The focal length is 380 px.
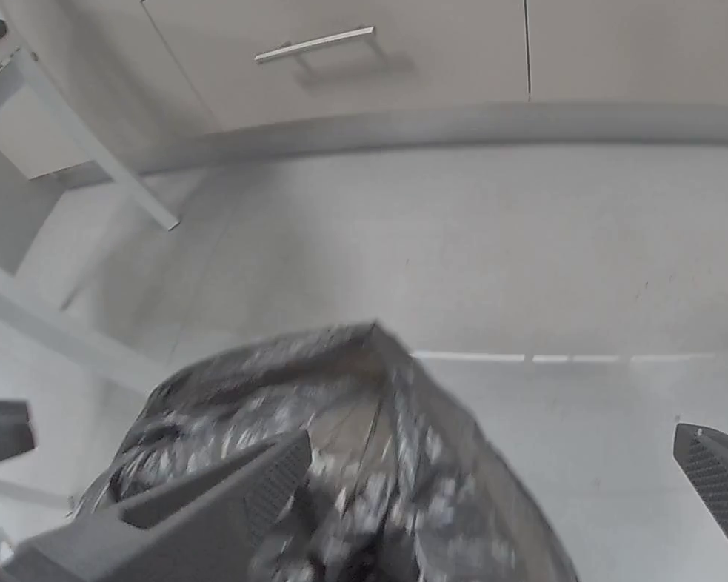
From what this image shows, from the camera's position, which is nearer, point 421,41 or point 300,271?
point 421,41

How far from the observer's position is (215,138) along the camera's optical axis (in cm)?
67.6

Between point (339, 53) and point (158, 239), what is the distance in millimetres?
486

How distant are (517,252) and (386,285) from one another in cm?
16.1

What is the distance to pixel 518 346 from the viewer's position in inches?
14.45

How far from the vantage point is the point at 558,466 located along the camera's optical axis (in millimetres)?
303

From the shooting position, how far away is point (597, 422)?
303 mm

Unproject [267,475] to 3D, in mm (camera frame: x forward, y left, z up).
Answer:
(83, 22, -40)

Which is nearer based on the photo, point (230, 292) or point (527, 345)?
point (527, 345)

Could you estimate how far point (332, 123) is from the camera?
576mm

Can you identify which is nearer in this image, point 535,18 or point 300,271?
point 535,18

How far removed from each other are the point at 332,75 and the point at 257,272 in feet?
0.922

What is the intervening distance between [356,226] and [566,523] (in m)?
0.426

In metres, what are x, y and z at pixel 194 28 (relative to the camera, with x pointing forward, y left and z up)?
(0.418, 0.233, 0.310)

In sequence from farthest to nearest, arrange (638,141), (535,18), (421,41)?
(638,141) → (421,41) → (535,18)

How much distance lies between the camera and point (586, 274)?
1.216ft

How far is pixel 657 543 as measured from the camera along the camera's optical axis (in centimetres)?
23.6

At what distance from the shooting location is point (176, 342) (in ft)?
1.804

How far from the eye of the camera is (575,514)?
0.915 feet

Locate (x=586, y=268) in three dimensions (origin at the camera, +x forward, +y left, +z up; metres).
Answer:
(0.373, -0.242, 0.021)

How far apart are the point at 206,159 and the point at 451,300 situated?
1.934 feet

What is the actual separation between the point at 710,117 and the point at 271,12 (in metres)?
0.573

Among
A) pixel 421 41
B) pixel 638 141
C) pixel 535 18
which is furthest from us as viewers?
pixel 638 141
